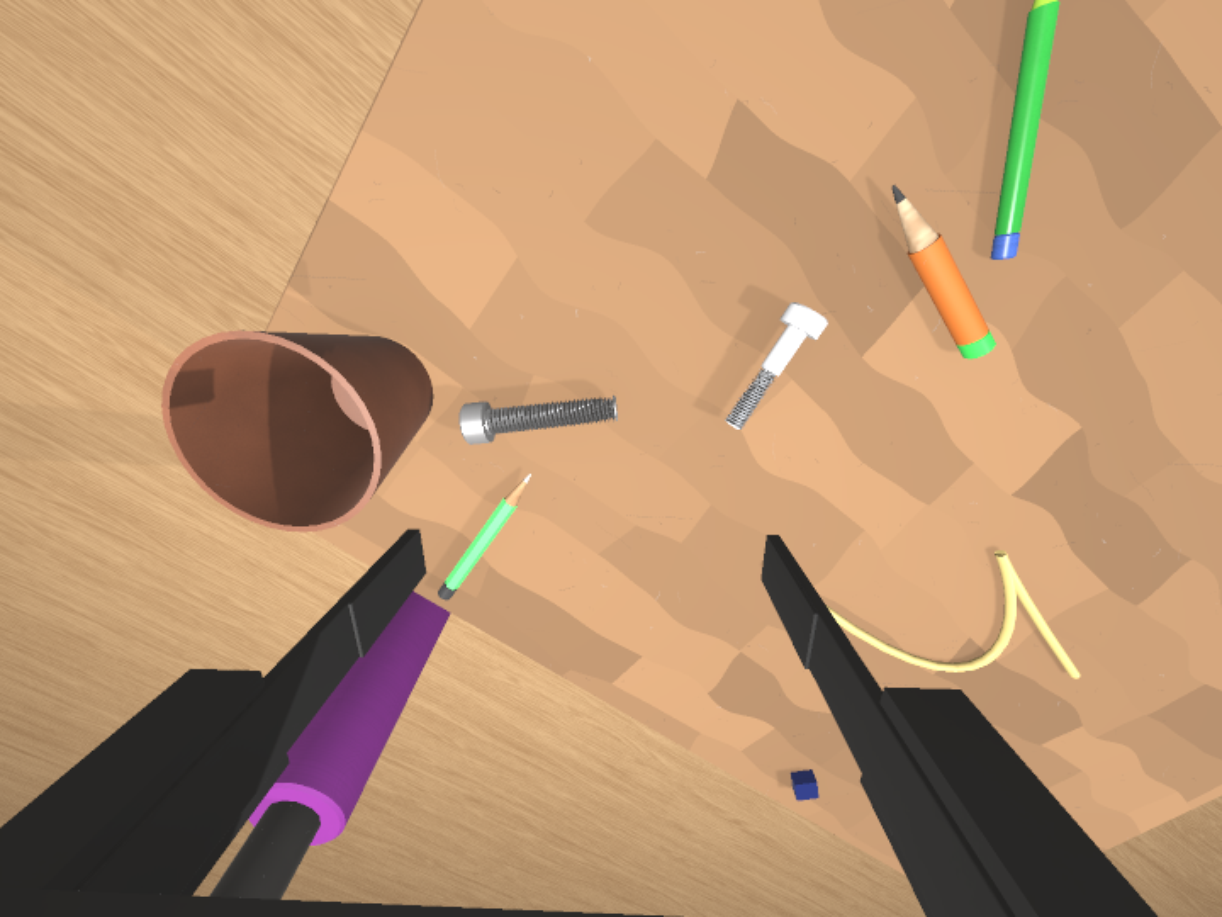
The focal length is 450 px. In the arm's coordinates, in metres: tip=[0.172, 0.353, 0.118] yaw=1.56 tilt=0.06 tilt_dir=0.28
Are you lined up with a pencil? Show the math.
Pencil: pixel (482, 540)
Spot straight below the gripper: (604, 417)
Offset right in the image ≈ -0.083 m
Offset up in the image ≈ -0.085 m
Image right, in the arm's axes = (cos(yaw), sin(yaw)) = (cos(1.56), sin(1.56)) = (0.011, 1.000)
Image up, in the arm's axes = (-sin(yaw), cos(yaw)) = (-1.000, 0.011)
Move = offset right × image right + offset up × image up = -0.083 × (0.011, 1.000) + (-0.085) × (-1.000, 0.011) = (0.084, -0.084) m
Target = tip + move = (0.172, 0.353) + (0.084, -0.084) = (0.256, 0.269) m
Length of the move = √(0.084² + (-0.084)²) = 0.119 m
Lined up (within 0.02 m)? 0.119 ≥ 0.02, so no
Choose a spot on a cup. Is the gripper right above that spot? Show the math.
Cup: pixel (294, 421)
Spot straight below the gripper: (604, 417)
Offset right in the image ≈ -0.168 m
Offset up in the image ≈ 0.007 m
Image right, in the arm's axes = (cos(yaw), sin(yaw)) = (cos(1.56), sin(1.56)) = (0.011, 1.000)
Image up, in the arm's axes = (-sin(yaw), cos(yaw)) = (-1.000, 0.011)
Move = offset right × image right + offset up × image up = -0.168 × (0.011, 1.000) + 0.007 × (-1.000, 0.011) = (-0.009, -0.168) m
Target = tip + move = (0.172, 0.353) + (-0.009, -0.168) = (0.163, 0.185) m
Length of the move = √((-0.009)² + (-0.168)²) = 0.168 m
Lined up (within 0.02 m)? 0.168 ≥ 0.02, so no
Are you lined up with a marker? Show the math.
Marker: pixel (944, 282)
Spot straight below the gripper: (604, 417)
Offset right in the image ≈ 0.177 m
Offset up in the image ≈ 0.078 m
Image right, in the arm's axes = (cos(yaw), sin(yaw)) = (cos(1.56), sin(1.56)) = (0.011, 1.000)
Image up, in the arm's axes = (-sin(yaw), cos(yaw)) = (-1.000, 0.011)
Move = offset right × image right + offset up × image up = 0.177 × (0.011, 1.000) + 0.078 × (-1.000, 0.011) = (-0.076, 0.178) m
Target = tip + move = (0.172, 0.353) + (-0.076, 0.178) = (0.096, 0.531) m
Length of the move = √((-0.076)² + 0.178²) = 0.194 m
Lined up (within 0.02 m)? 0.194 ≥ 0.02, so no
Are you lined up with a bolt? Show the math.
Bolt: pixel (510, 420)
Spot straight below the gripper: (604, 417)
Offset right in the image ≈ -0.055 m
Offset up in the image ≈ 0.003 m
Image right, in the arm's axes = (cos(yaw), sin(yaw)) = (cos(1.56), sin(1.56)) = (0.011, 1.000)
Image up, in the arm's axes = (-sin(yaw), cos(yaw)) = (-1.000, 0.011)
Move = offset right × image right + offset up × image up = -0.055 × (0.011, 1.000) + 0.003 × (-1.000, 0.011) = (-0.004, -0.055) m
Target = tip + move = (0.172, 0.353) + (-0.004, -0.055) = (0.168, 0.298) m
Length of the move = √((-0.004)² + (-0.055)²) = 0.055 m
Lined up (within 0.02 m)? 0.055 ≥ 0.02, so no
